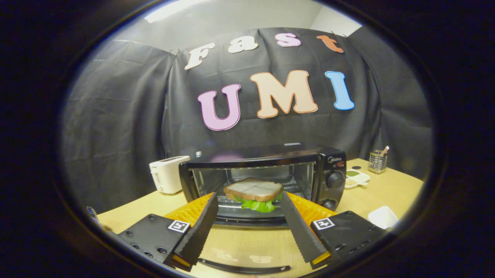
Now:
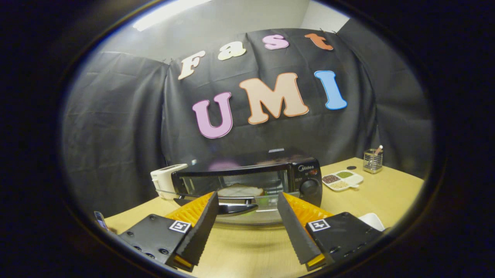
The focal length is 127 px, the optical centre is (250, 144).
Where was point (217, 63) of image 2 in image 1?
[227, 55]
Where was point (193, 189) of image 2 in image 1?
[202, 184]
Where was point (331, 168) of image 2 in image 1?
hidden
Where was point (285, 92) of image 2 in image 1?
[296, 88]
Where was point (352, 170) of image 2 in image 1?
[358, 169]
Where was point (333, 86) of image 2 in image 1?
[342, 87]
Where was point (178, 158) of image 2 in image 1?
[179, 149]
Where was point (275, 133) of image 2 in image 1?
[283, 129]
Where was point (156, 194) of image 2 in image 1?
[154, 188]
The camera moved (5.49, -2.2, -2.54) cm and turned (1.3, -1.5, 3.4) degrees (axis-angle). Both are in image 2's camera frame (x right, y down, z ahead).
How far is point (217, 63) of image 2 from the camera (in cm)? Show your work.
Same point in image 1: (227, 55)
Lens distortion: too large to triangulate
Estimated depth: about 73.7 cm
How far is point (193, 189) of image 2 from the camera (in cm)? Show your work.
Same point in image 1: (202, 184)
Lens distortion: too large to triangulate
Estimated depth: about 30.0 cm
